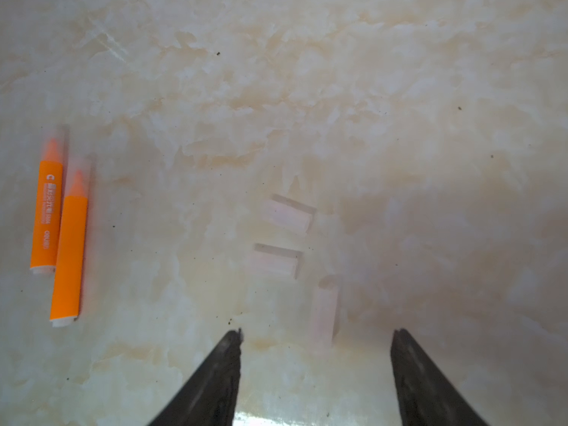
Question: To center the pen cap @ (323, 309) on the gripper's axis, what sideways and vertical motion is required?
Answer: 5 millimeters right; 47 millimeters down

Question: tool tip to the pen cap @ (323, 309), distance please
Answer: approx. 75 millimeters

